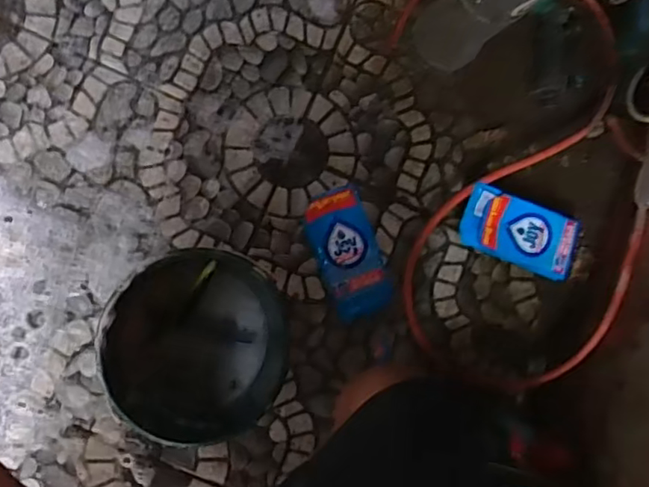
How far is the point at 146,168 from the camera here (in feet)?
2.256

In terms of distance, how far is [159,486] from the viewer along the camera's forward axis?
64.6 centimetres

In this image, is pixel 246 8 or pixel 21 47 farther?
pixel 246 8

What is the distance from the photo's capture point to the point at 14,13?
67.0cm

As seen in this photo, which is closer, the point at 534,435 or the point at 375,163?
the point at 534,435

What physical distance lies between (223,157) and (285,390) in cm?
29.1

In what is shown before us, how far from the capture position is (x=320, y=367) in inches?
27.98

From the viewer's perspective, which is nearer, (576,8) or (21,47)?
(21,47)

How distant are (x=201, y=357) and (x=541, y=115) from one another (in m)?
0.545

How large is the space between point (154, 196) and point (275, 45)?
247mm

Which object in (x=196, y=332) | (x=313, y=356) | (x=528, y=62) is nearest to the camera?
(x=196, y=332)

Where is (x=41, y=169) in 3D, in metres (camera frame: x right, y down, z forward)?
(-0.332, -0.087, 0.655)

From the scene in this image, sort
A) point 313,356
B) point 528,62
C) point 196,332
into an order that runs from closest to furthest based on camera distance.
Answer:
point 196,332 → point 313,356 → point 528,62

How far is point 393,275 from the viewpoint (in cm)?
74.1

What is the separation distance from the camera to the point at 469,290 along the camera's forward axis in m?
0.772

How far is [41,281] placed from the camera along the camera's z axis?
25.23 inches

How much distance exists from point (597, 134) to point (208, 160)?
1.672 feet

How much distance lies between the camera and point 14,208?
0.641 metres

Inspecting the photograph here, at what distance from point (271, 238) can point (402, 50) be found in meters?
0.300

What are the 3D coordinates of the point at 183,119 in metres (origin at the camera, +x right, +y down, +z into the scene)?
(-0.174, -0.151, 0.705)

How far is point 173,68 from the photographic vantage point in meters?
0.712

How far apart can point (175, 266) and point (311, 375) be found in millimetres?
221

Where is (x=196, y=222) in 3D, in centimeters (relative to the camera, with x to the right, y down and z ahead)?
(-15.7, -2.4, 69.8)
